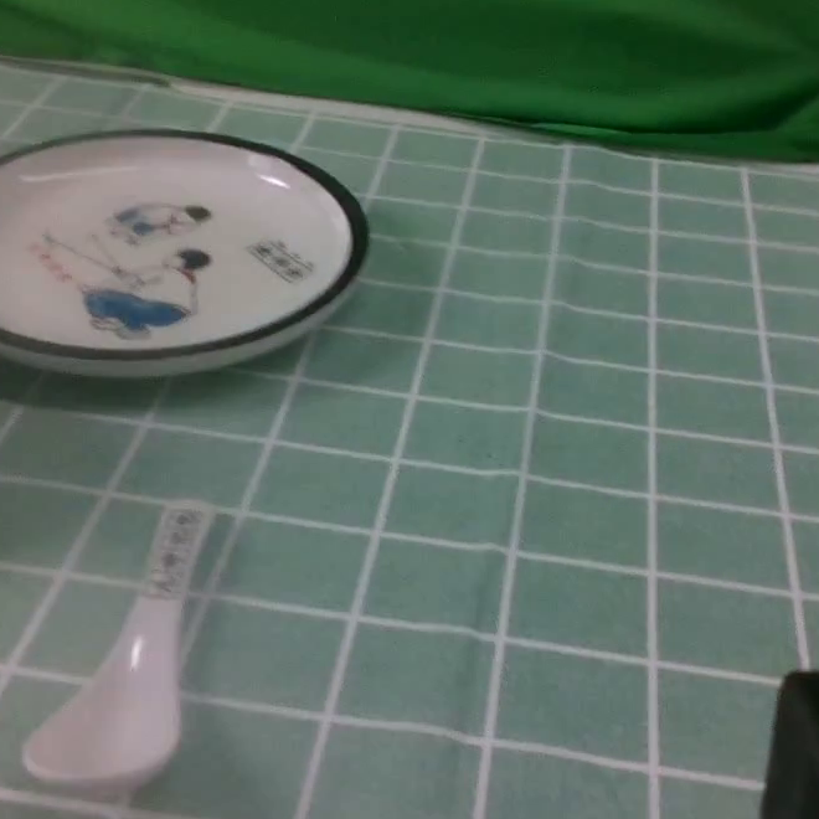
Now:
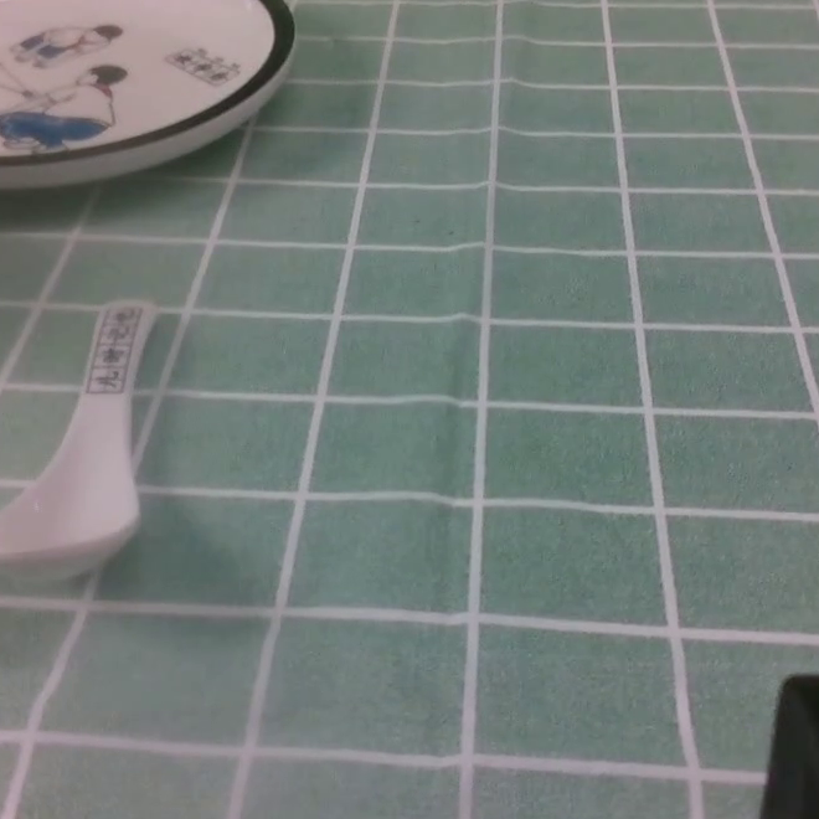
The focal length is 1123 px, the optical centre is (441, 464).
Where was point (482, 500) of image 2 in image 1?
[491, 740]
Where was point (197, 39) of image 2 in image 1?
[279, 231]
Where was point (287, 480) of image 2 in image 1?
[315, 700]
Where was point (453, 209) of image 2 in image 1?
[494, 431]
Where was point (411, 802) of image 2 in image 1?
out of view
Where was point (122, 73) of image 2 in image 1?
[206, 260]
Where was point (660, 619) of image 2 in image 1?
out of view
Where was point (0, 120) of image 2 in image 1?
[90, 297]
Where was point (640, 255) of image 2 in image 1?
[663, 498]
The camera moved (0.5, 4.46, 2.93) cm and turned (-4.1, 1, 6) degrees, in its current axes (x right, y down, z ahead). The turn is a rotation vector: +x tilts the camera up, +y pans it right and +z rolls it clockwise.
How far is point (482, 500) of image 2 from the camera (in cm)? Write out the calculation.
Match in image 1: (491, 740)
Lens distortion: small
Corrected for the turn = (491, 740) rotated by (4.1, -1, -6) degrees = (495, 650)
Shift in y = 650 - 500 = 150 px
Pixels from centre = 650 - 464 = 186 px
Depth = (focal length · move down - pixels from centre · move ahead) / shift = (1123 · 4.46 - 186 · 2.93) / 150 = (5008.58 - 544.98) / 150 = 4463.6 / 150 = 29.8 cm
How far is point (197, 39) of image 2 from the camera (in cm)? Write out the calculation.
Match in image 1: (279, 231)
Lens distortion: small
Corrected for the turn = (279, 231) rotated by (4.1, -1, -6) degrees = (228, 165)
Shift in y = 165 - 39 = 126 px
Pixels from centre = 165 - 464 = -299 px
Depth = (focal length · move down - pixels from centre · move ahead) / shift = (1123 · 4.46 - (-299) · 2.93) / 126 = (5008.58 - (-876.07)) / 126 = 5884.65 / 126 = 46.7 cm
